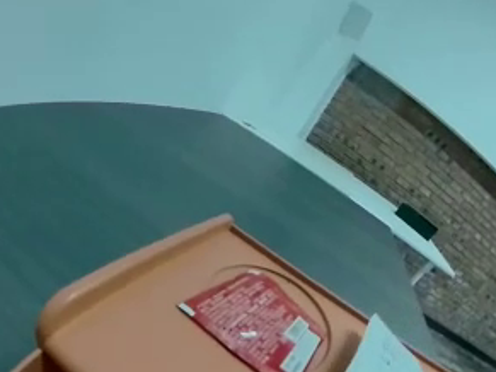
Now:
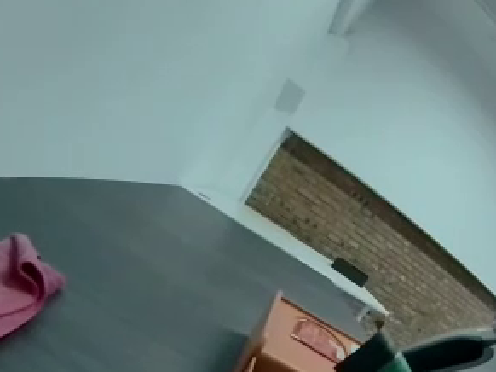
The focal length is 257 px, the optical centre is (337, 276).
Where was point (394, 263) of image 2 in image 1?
[470, 218]
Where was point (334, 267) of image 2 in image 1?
[399, 214]
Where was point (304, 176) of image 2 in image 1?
[372, 111]
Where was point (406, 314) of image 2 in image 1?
[476, 278]
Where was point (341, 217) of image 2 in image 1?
[413, 160]
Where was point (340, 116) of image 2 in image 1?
[414, 43]
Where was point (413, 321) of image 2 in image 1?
[483, 286]
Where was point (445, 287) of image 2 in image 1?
out of view
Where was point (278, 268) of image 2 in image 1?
[320, 206]
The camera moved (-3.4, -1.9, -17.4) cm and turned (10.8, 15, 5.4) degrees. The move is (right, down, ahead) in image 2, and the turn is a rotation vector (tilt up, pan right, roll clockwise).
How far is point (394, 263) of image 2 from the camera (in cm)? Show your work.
In image 1: (470, 218)
Lens distortion: too large to triangulate
Depth by eye ≈ 225.9 cm
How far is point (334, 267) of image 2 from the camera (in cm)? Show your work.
In image 1: (399, 214)
Lens distortion: small
Corrected for the turn = (399, 214) rotated by (-10.8, -15, -5.4) degrees = (326, 263)
Shift in x = 326 − 334 = -8 px, too small to triangulate
Depth by eye ≈ 158.5 cm
